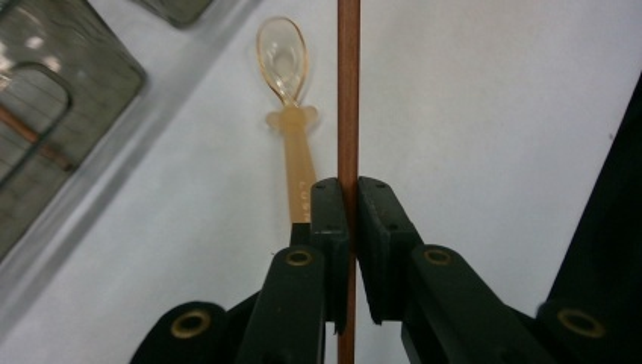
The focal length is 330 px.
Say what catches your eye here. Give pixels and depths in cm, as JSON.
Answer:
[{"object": "amber plastic spoon", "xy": [288, 106], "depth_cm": 17.7}]

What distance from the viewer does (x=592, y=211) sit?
0.581 ft

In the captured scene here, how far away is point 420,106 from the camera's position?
187 mm

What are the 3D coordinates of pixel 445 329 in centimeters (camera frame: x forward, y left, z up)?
(5.4, -2.0, -2.4)

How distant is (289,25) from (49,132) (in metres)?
0.14

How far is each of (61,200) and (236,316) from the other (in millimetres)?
157

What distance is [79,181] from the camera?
6.69 inches

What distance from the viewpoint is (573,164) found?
0.18 m

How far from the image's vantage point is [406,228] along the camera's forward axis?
0.250ft

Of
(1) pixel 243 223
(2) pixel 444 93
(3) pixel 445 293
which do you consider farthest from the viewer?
(2) pixel 444 93

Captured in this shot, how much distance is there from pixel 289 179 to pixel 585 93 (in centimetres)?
18.2

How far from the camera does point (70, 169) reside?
0.542 feet

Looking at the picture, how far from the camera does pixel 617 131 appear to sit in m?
0.19

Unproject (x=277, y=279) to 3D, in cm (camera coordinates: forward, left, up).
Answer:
(6.4, 0.8, -1.9)

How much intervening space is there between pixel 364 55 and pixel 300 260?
0.511ft

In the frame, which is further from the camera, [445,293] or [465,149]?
[465,149]

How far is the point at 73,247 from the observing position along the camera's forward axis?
162mm
